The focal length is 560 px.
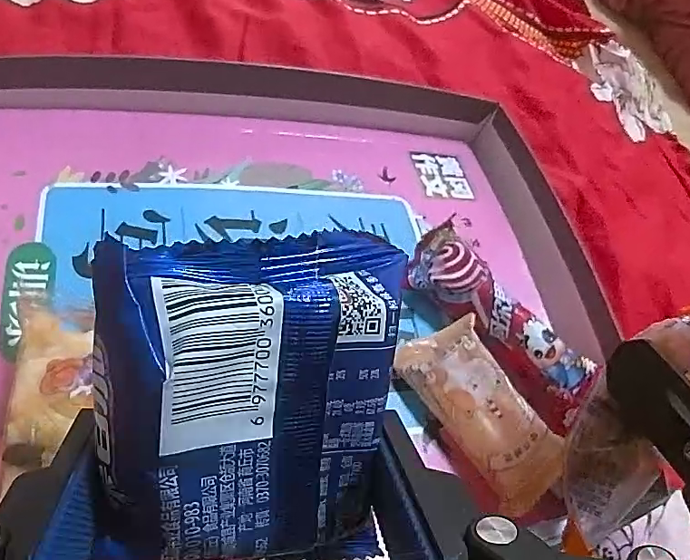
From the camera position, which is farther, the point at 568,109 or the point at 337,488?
the point at 568,109

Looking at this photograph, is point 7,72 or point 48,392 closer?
point 48,392

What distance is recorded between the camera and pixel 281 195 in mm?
243

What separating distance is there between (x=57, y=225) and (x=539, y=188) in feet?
0.75

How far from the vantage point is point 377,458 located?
0.346 ft

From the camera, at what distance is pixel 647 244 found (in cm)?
33.1

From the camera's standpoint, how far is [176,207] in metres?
0.22

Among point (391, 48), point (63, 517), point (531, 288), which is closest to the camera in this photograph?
point (63, 517)

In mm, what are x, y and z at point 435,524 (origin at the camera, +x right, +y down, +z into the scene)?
(16, 39, 84)

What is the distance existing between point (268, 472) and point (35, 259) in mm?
140

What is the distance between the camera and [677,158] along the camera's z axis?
45.2 centimetres

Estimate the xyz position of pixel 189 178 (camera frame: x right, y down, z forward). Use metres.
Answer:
(-0.066, -0.043, 0.230)

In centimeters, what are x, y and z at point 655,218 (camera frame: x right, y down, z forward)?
(22.5, -4.2, 35.7)

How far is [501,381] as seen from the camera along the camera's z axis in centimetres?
19.9

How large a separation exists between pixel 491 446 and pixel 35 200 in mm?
200

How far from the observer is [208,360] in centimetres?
8.8

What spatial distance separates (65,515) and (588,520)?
0.482 ft

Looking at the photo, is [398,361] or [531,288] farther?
[531,288]

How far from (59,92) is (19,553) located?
21.8 centimetres

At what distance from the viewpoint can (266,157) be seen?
25.3cm

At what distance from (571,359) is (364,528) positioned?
14.2 centimetres

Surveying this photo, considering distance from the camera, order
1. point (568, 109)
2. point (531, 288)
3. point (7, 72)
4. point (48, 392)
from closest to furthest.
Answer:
point (48, 392), point (7, 72), point (531, 288), point (568, 109)

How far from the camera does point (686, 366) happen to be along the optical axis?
0.439ft
